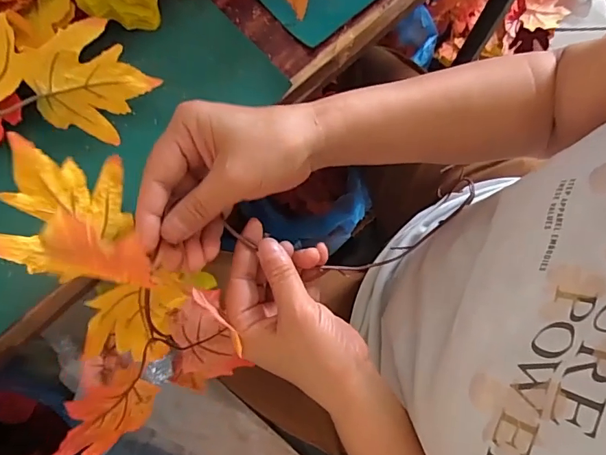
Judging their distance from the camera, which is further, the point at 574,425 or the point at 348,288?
the point at 348,288

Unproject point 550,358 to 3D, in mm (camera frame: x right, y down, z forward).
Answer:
(122, 65, 213)

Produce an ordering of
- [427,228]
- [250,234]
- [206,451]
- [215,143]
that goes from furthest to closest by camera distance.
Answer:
[206,451]
[427,228]
[250,234]
[215,143]

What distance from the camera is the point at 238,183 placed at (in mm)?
261

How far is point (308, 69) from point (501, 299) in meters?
0.238

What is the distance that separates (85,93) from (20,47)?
4.9 centimetres

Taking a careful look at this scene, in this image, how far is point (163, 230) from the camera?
0.270m

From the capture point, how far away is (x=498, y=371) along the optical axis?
233 mm

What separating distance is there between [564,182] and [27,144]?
0.310 meters

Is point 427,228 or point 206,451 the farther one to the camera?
point 206,451

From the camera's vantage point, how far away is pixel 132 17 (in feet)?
1.219

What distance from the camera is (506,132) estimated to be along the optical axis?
34.7cm

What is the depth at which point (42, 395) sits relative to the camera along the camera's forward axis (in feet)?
2.215

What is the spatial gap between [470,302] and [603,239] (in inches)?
3.38

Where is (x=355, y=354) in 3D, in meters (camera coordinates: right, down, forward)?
(0.035, 0.084, 0.286)

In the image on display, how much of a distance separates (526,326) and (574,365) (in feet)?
0.121

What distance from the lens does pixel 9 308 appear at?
12.70 inches

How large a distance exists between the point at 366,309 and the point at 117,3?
34.8 centimetres

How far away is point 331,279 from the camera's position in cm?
56.2

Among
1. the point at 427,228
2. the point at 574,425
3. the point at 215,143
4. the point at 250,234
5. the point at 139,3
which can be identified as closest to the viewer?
the point at 574,425

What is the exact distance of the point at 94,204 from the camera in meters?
0.300

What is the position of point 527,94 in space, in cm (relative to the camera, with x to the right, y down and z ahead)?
(16.5, -9.6, 33.0)

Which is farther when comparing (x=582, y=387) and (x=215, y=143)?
(x=215, y=143)
